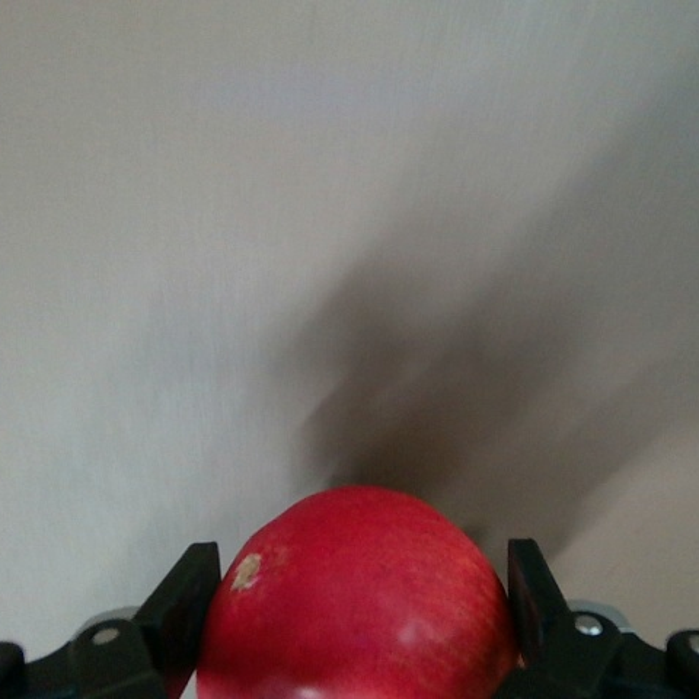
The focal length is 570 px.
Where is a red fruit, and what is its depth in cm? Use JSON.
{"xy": [360, 596], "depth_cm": 11.5}
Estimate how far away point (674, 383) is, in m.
0.16
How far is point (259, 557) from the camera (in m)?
0.13
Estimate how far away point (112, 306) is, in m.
0.17
